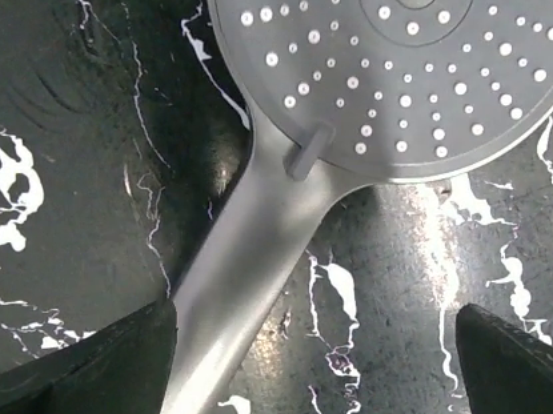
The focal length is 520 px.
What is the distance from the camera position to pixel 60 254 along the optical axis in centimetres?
20.1

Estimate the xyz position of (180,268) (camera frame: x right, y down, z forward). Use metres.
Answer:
(-0.037, 0.024, 0.202)

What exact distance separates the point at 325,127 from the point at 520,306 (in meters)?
0.117

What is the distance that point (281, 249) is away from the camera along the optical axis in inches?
7.15

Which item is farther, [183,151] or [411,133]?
[183,151]

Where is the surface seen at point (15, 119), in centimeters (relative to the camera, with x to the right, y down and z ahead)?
(-8.8, -2.9, 18.6)

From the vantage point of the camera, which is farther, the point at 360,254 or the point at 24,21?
the point at 360,254

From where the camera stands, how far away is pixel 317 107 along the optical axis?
0.537 feet

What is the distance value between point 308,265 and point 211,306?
0.041 metres

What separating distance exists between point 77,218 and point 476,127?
143 millimetres

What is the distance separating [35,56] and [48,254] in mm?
71

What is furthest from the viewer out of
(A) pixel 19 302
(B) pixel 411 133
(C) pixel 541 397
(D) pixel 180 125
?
(A) pixel 19 302

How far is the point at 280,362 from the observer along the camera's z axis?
215 millimetres

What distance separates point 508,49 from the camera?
15.3 centimetres

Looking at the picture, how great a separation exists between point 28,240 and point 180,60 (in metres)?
0.088

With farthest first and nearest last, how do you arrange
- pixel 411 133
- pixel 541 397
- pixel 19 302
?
pixel 19 302 > pixel 411 133 > pixel 541 397

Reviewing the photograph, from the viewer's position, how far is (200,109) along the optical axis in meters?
0.185

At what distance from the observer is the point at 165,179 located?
192 millimetres

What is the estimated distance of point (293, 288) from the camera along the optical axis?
0.671ft

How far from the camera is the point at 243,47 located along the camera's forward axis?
15.9 cm

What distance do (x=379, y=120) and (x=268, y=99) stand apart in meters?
0.035

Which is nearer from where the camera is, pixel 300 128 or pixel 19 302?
pixel 300 128

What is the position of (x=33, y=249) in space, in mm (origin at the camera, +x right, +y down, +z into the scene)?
(-90, 16, 200)
